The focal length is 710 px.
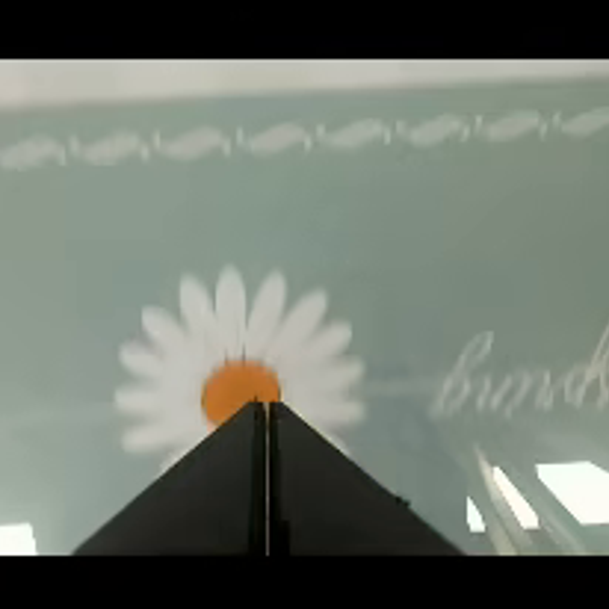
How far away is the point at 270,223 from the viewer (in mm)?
319

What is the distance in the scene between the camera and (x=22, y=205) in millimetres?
302

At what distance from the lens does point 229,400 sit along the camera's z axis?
0.337 m

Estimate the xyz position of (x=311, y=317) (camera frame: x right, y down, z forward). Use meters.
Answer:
(0.003, 0.006, 0.332)

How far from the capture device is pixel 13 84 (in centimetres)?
28.8

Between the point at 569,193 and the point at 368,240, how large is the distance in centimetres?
9.7

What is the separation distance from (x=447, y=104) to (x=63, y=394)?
218mm

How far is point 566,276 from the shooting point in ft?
1.137

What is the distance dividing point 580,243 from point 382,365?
11.0 cm

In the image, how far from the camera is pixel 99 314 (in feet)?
1.044

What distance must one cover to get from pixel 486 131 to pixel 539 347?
0.358 feet

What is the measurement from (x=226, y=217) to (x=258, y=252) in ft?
0.071

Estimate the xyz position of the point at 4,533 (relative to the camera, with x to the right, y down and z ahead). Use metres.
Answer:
(-0.146, 0.111, 0.338)

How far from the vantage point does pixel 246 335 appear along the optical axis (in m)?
0.330

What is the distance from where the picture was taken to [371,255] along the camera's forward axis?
329 millimetres

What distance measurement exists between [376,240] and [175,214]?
92mm

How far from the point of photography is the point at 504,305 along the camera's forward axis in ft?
1.134

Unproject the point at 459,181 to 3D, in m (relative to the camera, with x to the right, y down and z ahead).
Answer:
(0.070, -0.056, 0.327)
